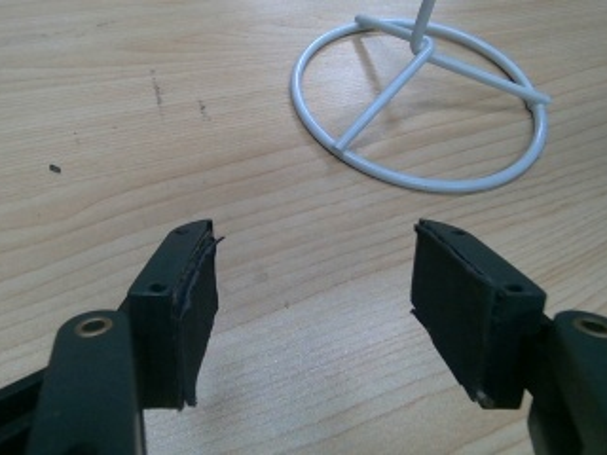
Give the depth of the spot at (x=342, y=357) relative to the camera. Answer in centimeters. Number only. 14.9
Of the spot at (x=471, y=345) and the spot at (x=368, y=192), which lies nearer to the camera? spot at (x=471, y=345)
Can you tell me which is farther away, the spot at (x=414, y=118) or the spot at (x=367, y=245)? spot at (x=414, y=118)
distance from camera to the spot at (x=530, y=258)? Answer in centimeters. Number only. 18.1
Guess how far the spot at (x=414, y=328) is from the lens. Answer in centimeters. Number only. 15.8
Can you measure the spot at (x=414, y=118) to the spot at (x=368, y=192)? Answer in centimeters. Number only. 6.0
